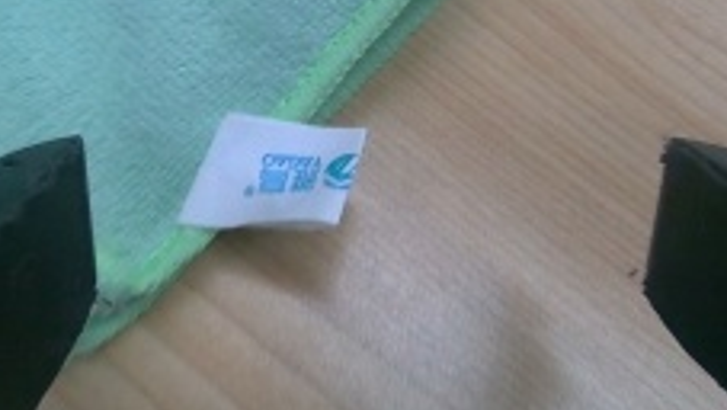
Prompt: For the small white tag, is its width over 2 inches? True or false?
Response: false

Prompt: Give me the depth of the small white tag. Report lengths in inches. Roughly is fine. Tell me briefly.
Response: In this image, the depth of the small white tag is roughly 5 inches.

